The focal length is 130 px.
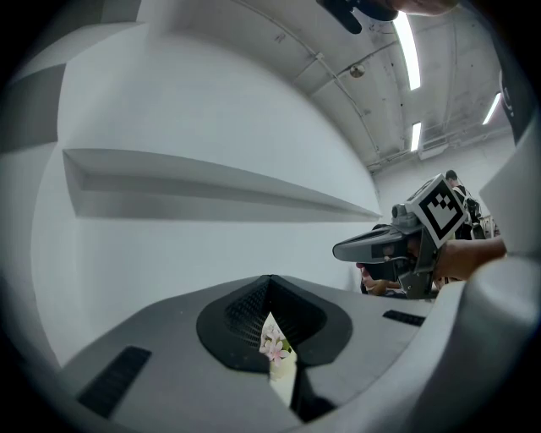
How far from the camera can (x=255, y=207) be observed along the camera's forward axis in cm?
61.3

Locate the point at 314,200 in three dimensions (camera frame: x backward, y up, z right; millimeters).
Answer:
(-885, 103, 320)

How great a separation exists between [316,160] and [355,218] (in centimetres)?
126.0

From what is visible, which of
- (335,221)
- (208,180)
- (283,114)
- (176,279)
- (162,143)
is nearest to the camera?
(162,143)

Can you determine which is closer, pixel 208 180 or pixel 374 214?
pixel 208 180

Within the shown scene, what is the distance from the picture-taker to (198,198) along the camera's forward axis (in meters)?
0.453

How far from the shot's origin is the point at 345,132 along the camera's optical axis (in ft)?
6.998

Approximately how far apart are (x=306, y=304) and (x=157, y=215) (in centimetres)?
49.5

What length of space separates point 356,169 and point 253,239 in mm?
2128

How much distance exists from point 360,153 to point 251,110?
3.541 meters

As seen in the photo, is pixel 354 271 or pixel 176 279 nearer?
pixel 176 279

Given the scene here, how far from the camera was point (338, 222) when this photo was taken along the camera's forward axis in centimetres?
118.4

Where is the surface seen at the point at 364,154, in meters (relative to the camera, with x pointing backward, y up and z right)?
(-2.793, 1.625, 2.575)

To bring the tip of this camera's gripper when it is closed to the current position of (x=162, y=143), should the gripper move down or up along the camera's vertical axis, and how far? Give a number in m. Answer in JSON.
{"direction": "up", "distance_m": 0.245}

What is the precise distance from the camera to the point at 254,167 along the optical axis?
442 mm

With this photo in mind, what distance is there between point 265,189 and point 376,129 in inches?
130.90

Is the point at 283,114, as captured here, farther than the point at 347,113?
No

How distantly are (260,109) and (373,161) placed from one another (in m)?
4.168

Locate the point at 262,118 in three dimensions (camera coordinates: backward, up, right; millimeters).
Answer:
(-554, 481, -36)

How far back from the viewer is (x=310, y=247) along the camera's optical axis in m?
0.811

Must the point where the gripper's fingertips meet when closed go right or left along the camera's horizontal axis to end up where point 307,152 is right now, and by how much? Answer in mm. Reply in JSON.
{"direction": "right", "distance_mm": 234}

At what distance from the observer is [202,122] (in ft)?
1.132

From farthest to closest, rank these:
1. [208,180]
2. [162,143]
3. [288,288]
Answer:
[208,180] → [162,143] → [288,288]

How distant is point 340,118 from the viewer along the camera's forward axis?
5.987 ft

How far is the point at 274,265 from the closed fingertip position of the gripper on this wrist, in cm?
53.3

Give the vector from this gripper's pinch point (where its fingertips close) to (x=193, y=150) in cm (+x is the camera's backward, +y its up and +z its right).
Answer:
(-20.1, 23.8, -22.7)

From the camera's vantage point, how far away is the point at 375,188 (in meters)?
3.448
